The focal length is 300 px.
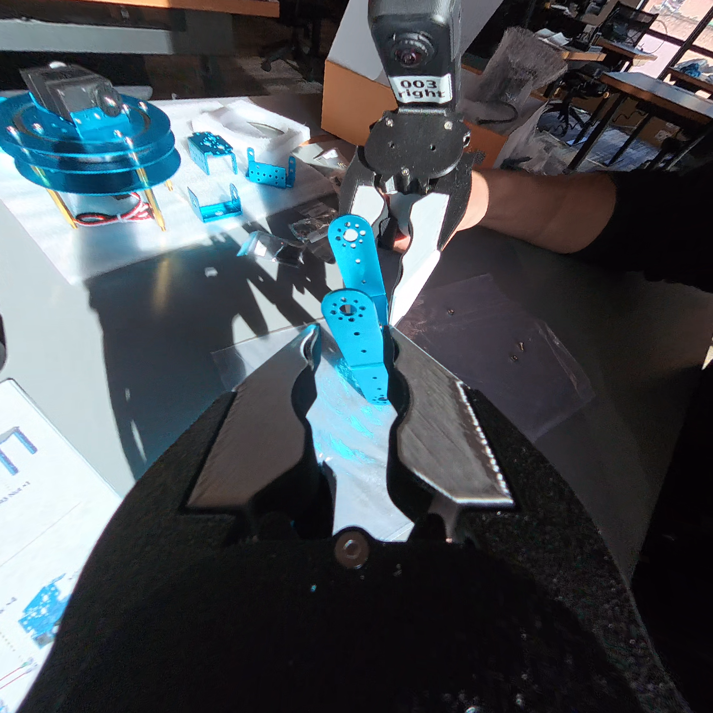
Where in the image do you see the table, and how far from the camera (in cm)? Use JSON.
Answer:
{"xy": [50, 308], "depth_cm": 22.8}

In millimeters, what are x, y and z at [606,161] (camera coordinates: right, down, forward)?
(2640, -2056, 3158)

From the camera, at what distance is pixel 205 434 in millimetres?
78

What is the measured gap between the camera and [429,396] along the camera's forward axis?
9.1 cm

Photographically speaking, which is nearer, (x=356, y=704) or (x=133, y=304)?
(x=356, y=704)

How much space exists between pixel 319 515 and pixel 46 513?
147 mm

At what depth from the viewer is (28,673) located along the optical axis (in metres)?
0.131

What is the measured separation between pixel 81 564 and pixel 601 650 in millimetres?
218

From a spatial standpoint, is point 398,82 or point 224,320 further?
point 224,320

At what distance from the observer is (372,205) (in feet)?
0.731

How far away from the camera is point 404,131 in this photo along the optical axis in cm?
22.0

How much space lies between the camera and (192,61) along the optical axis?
229.1cm

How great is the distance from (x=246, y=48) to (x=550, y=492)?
164.75 inches

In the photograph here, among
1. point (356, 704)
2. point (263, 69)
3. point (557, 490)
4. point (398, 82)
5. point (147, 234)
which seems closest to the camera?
point (356, 704)

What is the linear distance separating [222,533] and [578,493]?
267 millimetres

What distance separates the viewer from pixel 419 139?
0.216 metres

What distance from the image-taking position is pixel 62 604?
144 millimetres

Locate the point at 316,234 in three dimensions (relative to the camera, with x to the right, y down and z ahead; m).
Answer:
(-0.044, -0.134, 0.328)
